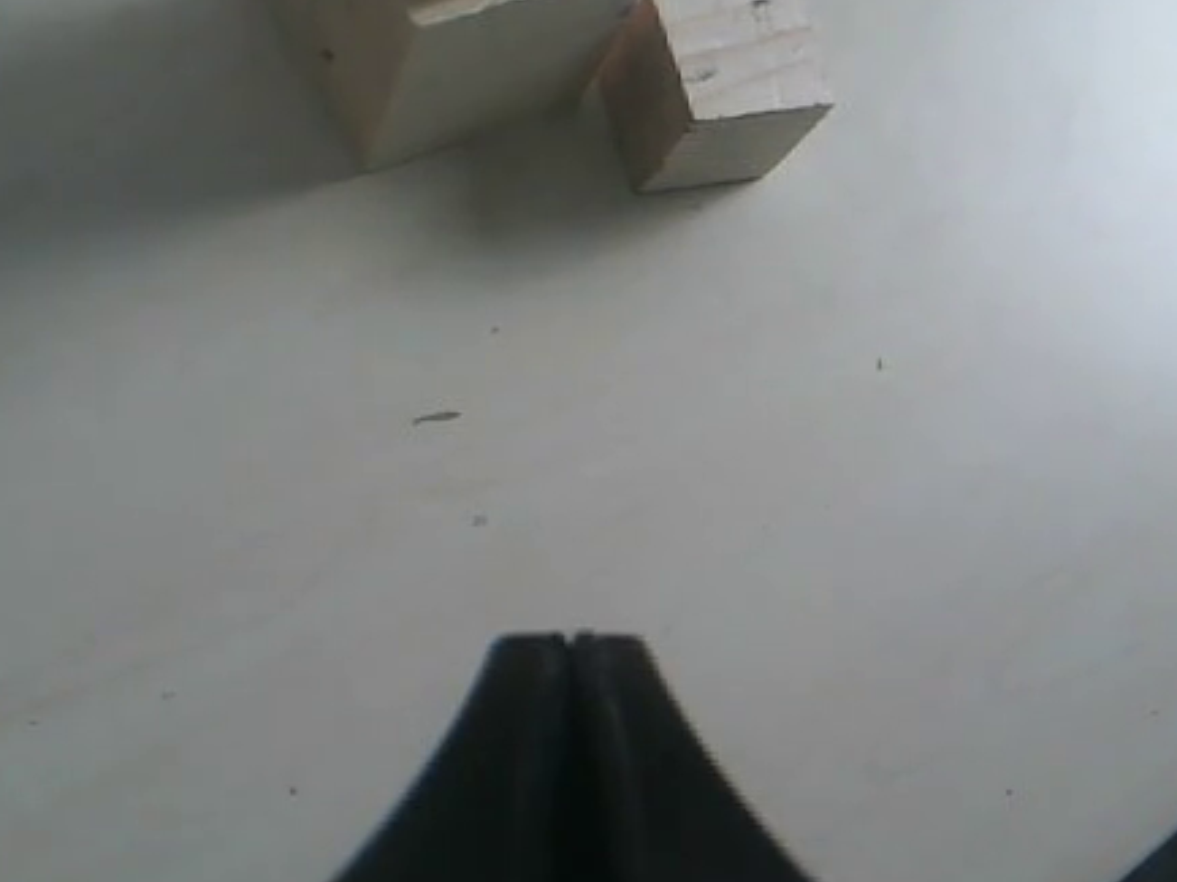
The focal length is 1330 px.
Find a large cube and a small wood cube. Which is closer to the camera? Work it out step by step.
Large cube: at (424, 61), depth ~ 34.9 cm
Small wood cube: at (714, 74), depth ~ 39.1 cm
Depths: 34.9 < 39.1
Closer to the camera: large cube
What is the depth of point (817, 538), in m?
0.405
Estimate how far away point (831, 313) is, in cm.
43.4
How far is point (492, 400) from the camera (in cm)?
38.8
